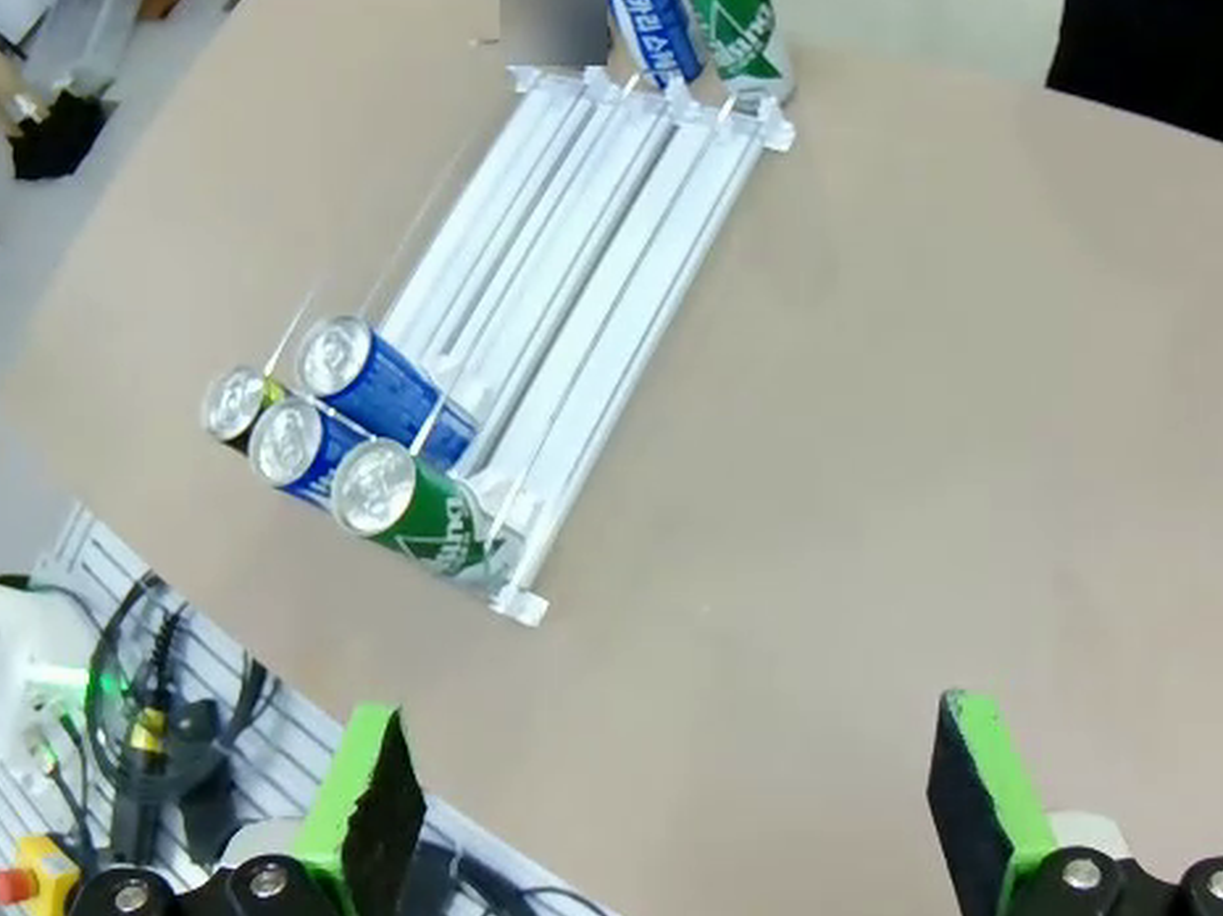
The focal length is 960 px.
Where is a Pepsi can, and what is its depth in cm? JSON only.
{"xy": [353, 369], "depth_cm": 50.4}
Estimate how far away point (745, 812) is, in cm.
49.9
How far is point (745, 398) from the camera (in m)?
0.589
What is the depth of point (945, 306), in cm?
57.5
